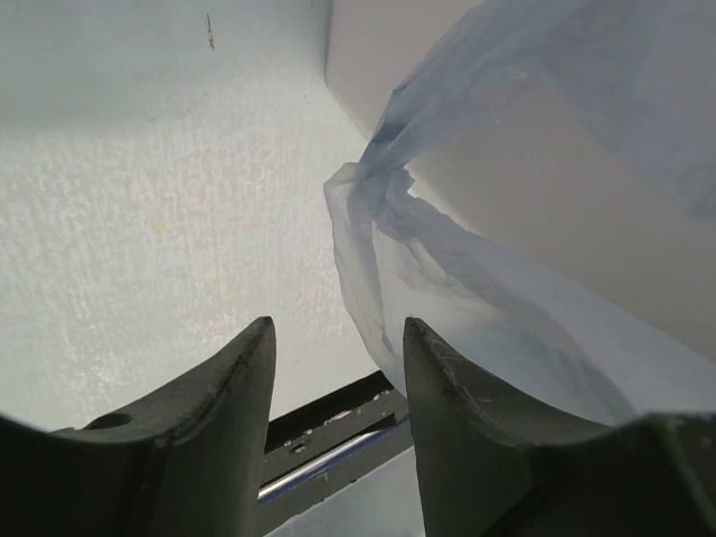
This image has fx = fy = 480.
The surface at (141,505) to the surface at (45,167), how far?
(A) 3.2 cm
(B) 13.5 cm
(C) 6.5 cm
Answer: B
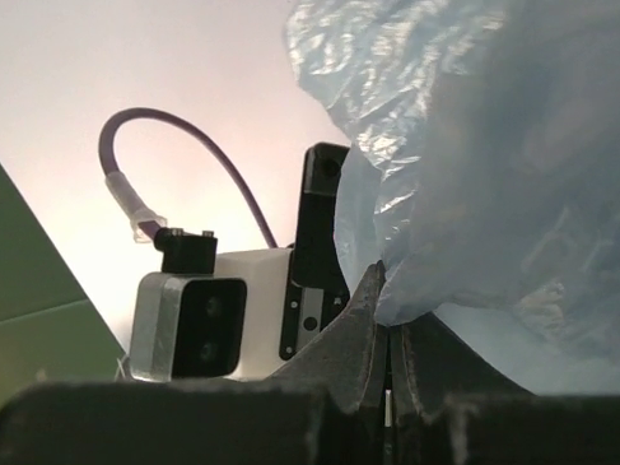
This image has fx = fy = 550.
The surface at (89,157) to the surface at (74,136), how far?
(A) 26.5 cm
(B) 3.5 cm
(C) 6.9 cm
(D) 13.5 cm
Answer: B
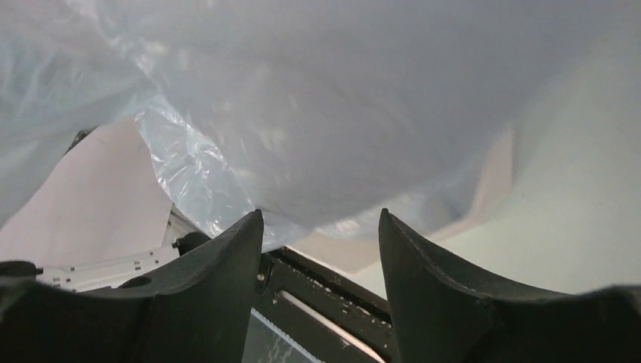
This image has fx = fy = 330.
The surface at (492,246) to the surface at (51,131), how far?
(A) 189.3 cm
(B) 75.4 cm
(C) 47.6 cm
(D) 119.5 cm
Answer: C
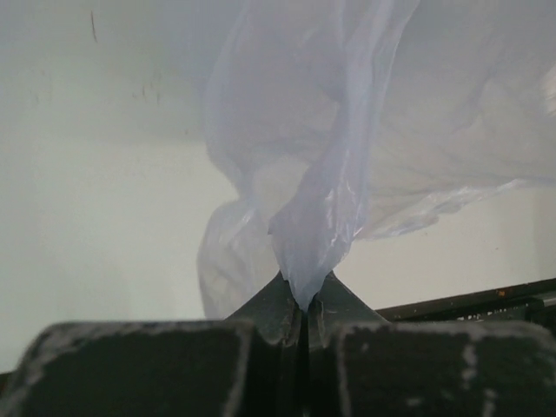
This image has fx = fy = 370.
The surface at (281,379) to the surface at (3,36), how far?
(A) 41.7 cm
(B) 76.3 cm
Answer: A
